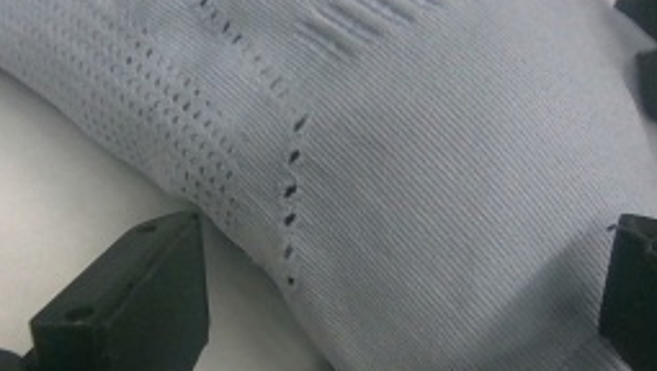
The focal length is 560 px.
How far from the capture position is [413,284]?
0.400ft

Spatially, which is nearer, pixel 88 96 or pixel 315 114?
pixel 315 114

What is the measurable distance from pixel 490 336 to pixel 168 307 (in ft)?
0.193

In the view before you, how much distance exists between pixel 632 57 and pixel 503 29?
5.5cm

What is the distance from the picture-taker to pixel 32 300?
14.5 cm

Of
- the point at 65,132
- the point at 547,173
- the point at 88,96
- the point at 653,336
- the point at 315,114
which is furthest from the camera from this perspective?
the point at 65,132

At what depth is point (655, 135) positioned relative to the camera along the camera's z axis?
164 millimetres

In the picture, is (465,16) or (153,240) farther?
(465,16)

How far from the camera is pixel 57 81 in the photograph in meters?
0.159

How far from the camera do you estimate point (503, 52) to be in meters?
0.131

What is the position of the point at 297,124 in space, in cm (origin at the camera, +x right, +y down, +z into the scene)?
(-0.7, -1.4, 13.4)

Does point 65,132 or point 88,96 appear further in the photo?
point 65,132

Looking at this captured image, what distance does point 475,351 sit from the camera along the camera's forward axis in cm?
11.6

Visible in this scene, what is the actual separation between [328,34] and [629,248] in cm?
8.2

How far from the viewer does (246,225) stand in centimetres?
14.1

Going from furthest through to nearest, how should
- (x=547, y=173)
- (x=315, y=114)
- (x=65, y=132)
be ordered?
(x=65, y=132) > (x=315, y=114) > (x=547, y=173)

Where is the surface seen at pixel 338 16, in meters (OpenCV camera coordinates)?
(0.003, -0.040, 0.136)

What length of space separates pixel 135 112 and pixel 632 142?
0.402ft

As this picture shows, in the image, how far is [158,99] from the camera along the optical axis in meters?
0.146

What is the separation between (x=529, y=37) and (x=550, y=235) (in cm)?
5.6

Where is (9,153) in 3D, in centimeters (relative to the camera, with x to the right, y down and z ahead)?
(-9.2, -0.9, 16.7)

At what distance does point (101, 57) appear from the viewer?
151mm

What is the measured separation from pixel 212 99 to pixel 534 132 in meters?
0.077
